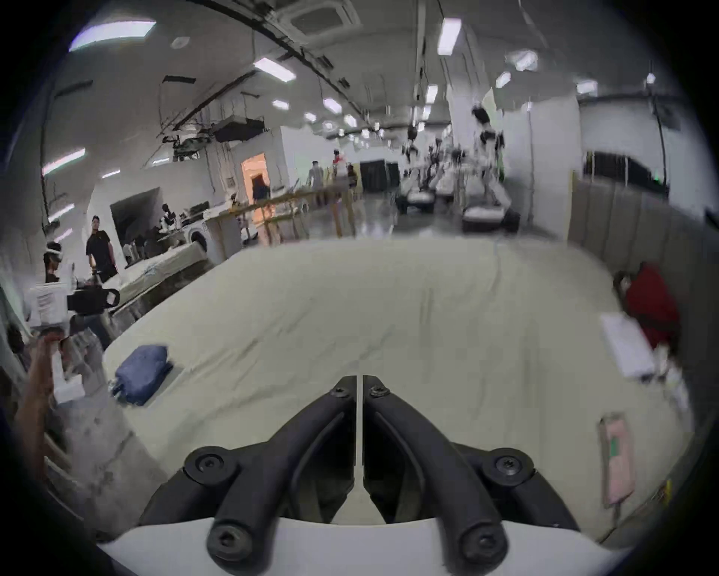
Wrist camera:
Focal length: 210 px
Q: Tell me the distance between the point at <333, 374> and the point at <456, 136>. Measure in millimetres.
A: Approximately 5976 millimetres.
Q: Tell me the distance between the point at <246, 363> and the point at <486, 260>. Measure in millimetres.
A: Approximately 792 millimetres.
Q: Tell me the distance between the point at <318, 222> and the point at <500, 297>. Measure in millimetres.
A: Approximately 4284 millimetres.
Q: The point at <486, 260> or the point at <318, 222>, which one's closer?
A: The point at <486, 260>.
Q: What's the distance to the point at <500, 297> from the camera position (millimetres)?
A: Approximately 475 millimetres.
